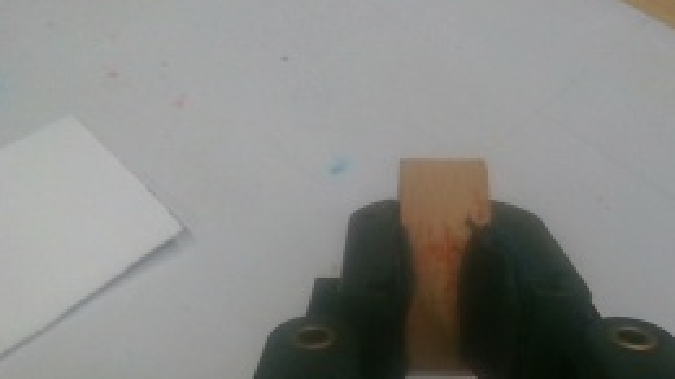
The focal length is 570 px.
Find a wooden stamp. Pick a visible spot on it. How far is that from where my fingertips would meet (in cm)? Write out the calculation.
Where the fingertips would meet: pixel (438, 266), depth ≈ 11.2 cm
Wooden stamp: pixel (442, 216), depth ≈ 10.6 cm
Ahead = object depth − fingertip depth = 10.6 − 11.2 = -0.6 cm
Right of the fingertips ≈ 0.0 cm
Down from the fingertips ≈ -1.0 cm
Straight-line distance = √(ahead² + right² + down²) = √((-0.6)² + 0.0² + (-1.0)²) = 1.2 cm
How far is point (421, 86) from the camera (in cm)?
32.9
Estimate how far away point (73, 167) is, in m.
0.266
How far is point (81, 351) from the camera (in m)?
0.216
